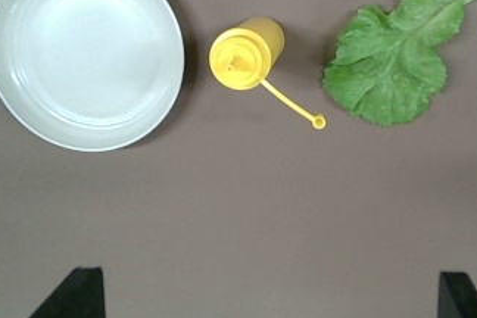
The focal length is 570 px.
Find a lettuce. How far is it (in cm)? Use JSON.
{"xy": [398, 58], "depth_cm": 56.7}
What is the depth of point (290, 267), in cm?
62.2
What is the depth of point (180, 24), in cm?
57.6
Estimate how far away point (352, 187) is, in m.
0.60
